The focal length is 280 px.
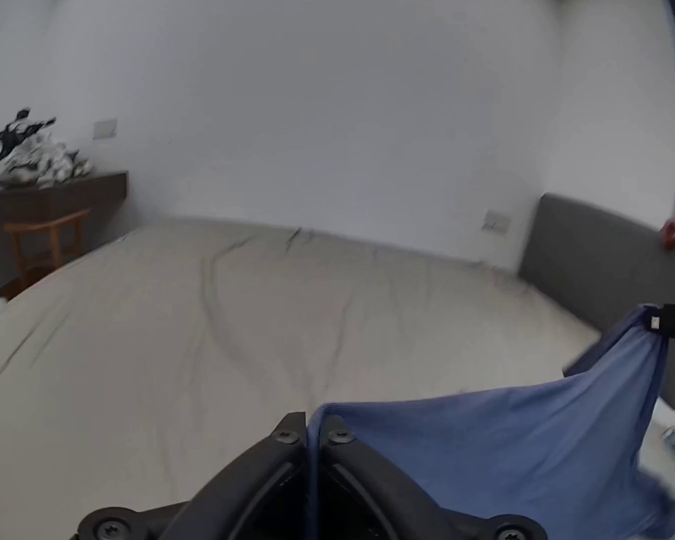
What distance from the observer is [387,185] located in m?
1.33

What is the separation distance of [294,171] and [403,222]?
1.912ft

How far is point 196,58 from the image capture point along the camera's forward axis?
1024mm

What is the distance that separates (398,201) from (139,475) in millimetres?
1380

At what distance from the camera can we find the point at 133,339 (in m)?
0.44

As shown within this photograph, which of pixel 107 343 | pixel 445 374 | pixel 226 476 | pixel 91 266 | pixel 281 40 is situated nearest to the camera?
pixel 226 476

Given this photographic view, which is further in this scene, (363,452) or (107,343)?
(107,343)

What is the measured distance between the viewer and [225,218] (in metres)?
1.33

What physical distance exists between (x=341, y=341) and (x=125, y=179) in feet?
4.68

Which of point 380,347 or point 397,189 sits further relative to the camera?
point 397,189

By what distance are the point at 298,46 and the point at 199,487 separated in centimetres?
152.8

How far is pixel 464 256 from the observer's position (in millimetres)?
1482

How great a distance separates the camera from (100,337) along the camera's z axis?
416 millimetres

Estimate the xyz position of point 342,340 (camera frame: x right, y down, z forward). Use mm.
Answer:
(10, 149, 589)

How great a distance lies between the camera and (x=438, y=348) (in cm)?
62.6

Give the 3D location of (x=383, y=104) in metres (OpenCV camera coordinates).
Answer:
(0.221, -0.770, 1.185)

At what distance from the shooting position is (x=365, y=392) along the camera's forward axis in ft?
1.50

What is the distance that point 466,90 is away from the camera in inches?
45.79

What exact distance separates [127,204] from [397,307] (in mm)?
1457

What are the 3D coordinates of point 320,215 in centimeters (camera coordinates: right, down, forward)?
(-8.0, -26.4, 135.9)

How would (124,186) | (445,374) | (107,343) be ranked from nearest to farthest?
1. (107,343)
2. (445,374)
3. (124,186)

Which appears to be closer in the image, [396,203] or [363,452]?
[363,452]

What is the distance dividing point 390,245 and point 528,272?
0.83 metres
